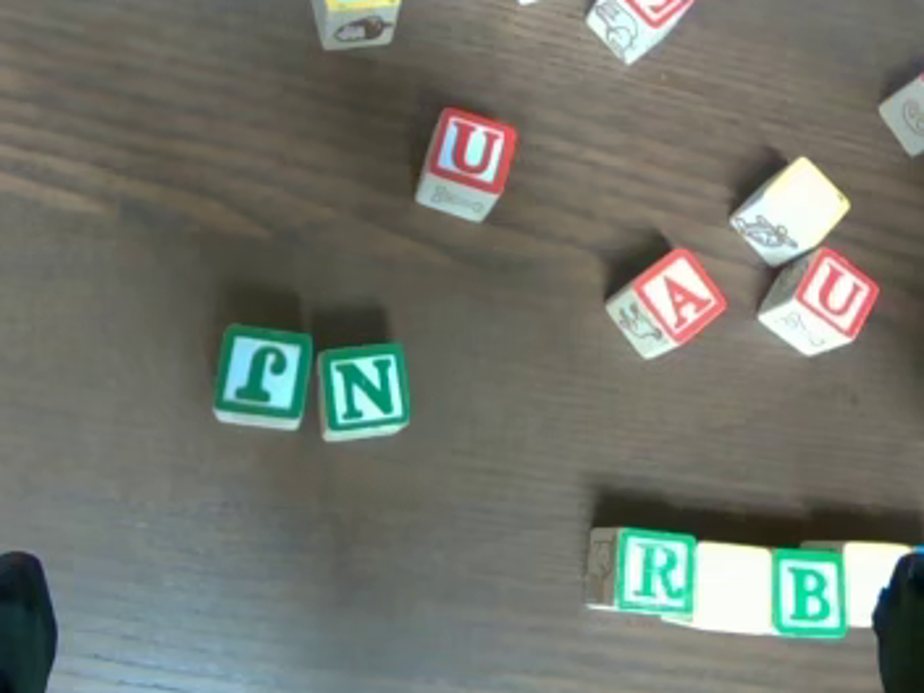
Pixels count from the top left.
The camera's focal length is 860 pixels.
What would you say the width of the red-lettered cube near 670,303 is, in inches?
Approximately 1.5 in.

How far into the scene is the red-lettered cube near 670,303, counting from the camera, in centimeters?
Approximately 33.1 cm.

